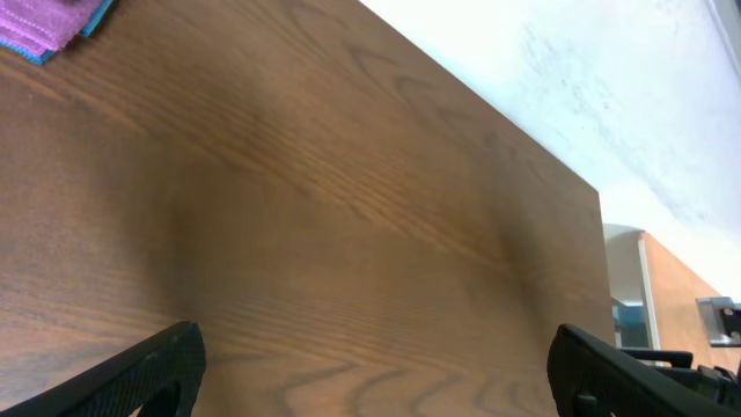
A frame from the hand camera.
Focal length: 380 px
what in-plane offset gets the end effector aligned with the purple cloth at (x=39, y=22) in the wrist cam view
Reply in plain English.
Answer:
To line the gripper up with the purple cloth at (x=39, y=22), it should move 10.0 inches left and 2.9 inches up.
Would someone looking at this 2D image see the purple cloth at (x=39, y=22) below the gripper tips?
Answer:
No.
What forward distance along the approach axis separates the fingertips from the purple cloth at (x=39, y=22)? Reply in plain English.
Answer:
In the pointing direction, the distance still to close between the jaws and the purple cloth at (x=39, y=22) is 9.7 inches.
